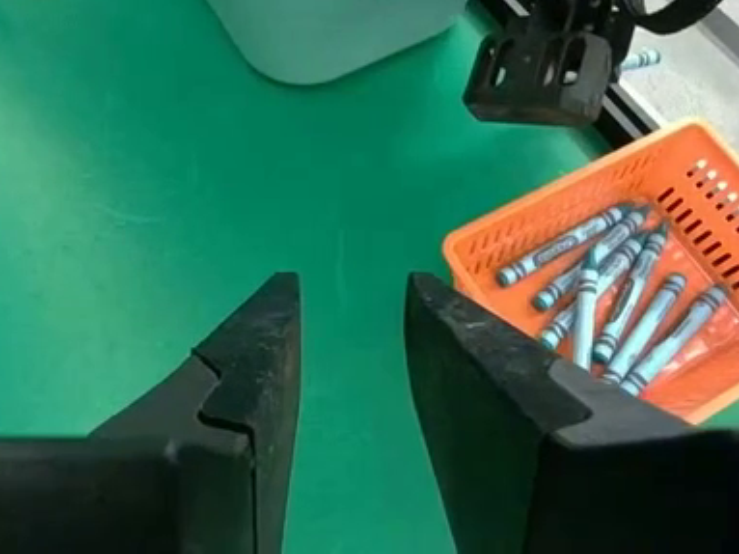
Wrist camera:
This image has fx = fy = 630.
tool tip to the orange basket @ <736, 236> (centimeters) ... 28.1
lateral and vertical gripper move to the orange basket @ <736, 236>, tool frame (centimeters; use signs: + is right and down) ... 20.1, 6.7
